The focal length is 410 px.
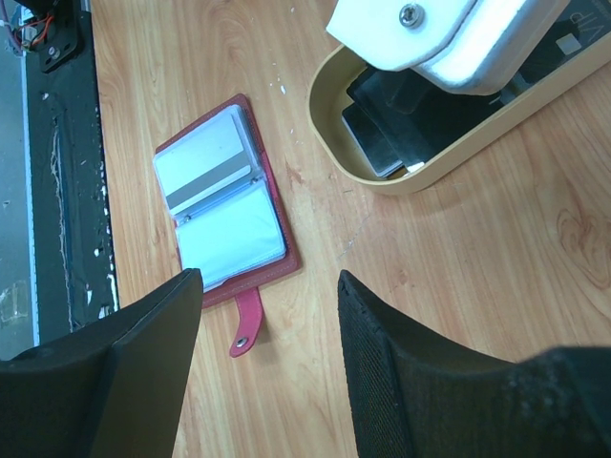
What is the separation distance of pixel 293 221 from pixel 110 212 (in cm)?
20.8

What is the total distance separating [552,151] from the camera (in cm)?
24.6

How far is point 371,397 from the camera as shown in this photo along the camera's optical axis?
9.0cm

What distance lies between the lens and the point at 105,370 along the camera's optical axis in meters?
0.070

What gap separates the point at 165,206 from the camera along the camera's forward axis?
370 mm

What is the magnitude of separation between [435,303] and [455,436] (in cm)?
21.6

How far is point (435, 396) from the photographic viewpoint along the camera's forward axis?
53 mm

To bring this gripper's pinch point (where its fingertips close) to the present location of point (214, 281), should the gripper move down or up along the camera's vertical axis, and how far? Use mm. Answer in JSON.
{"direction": "down", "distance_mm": 23}

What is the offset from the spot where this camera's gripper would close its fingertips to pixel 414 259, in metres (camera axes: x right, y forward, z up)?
(0.085, 0.122, -0.001)

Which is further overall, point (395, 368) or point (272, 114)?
point (272, 114)

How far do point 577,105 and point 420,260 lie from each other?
0.126 metres

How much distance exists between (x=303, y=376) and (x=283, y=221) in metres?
0.112

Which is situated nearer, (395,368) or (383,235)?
(395,368)

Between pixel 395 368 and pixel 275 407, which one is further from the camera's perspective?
pixel 275 407

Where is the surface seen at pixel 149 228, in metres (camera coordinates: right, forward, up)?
(-0.146, 0.375, 0.000)

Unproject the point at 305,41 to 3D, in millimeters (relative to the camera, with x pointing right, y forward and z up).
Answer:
(-1, 331, 152)

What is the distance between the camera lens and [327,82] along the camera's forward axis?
0.277 meters

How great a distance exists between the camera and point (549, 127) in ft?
0.817

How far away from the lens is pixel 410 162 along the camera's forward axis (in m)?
0.260

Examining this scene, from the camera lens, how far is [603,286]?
227 millimetres

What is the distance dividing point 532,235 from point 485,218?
0.026m

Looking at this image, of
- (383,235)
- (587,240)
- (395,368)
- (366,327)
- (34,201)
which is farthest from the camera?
(34,201)

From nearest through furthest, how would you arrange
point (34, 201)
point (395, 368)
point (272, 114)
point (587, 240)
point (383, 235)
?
1. point (395, 368)
2. point (587, 240)
3. point (383, 235)
4. point (272, 114)
5. point (34, 201)

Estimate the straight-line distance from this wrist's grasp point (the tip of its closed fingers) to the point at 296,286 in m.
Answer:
0.157

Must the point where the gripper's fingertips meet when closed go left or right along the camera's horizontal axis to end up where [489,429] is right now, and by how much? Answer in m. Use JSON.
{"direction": "right", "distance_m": 0.035}

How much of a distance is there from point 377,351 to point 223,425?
0.272 m

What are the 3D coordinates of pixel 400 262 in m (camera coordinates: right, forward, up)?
(0.062, 0.274, -0.022)
